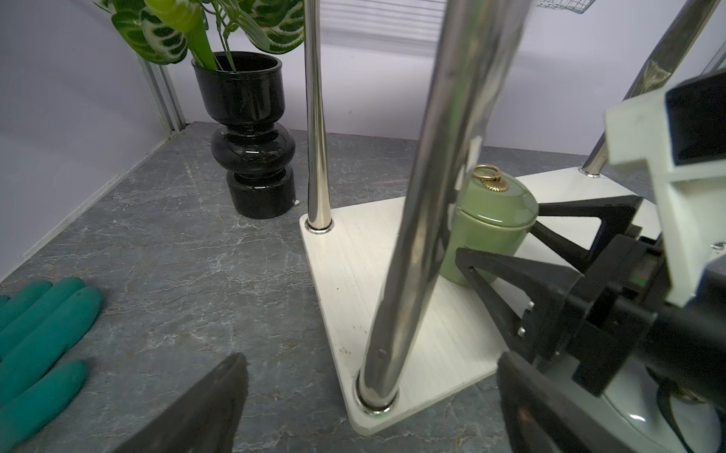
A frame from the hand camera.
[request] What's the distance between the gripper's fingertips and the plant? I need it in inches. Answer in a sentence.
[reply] The gap between the jaw tips and the plant is about 9.7 in.
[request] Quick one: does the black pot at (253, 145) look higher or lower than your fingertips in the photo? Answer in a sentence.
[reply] In the photo, the black pot at (253, 145) appears higher than the fingertips.
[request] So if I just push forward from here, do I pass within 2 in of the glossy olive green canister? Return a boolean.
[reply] false
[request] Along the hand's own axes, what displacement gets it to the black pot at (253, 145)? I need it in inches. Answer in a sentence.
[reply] The hand-frame displacement from the fingertips to the black pot at (253, 145) is 5.3 in to the left, 1.1 in up and 9.9 in forward.
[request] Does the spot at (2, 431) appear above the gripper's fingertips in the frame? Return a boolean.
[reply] False.
